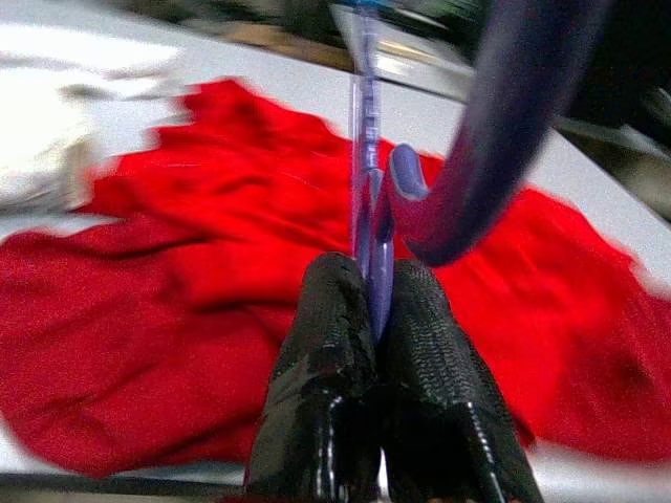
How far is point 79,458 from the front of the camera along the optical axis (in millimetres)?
156

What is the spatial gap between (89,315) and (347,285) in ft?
0.56

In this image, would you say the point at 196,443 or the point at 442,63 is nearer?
the point at 196,443

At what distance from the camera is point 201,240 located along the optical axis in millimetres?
240

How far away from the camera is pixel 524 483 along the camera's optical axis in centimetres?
5.1

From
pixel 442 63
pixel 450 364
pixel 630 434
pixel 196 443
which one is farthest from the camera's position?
pixel 442 63

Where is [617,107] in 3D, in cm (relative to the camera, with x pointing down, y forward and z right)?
(-28.6, 83.7, 57.3)

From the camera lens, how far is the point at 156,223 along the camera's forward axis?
0.24m

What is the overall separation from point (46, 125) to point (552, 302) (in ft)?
1.24

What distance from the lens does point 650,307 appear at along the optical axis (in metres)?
0.33

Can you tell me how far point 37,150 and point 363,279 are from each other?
0.27 meters

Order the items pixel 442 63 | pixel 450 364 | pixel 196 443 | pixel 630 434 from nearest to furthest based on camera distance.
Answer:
pixel 450 364
pixel 196 443
pixel 630 434
pixel 442 63

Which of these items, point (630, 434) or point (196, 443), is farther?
point (630, 434)

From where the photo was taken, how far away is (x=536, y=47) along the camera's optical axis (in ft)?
0.13

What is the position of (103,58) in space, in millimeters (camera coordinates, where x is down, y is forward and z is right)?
(-187, 409, -222)

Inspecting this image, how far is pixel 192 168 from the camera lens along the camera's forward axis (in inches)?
11.00

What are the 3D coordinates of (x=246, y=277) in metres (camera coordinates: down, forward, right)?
(0.014, 0.221, -0.044)

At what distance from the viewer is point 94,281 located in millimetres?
211

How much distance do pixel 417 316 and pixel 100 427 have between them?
0.492 ft

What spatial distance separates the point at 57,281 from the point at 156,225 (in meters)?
0.06

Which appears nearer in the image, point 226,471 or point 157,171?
point 226,471

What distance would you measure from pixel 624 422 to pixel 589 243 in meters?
0.20

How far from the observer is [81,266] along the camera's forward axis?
0.712 ft
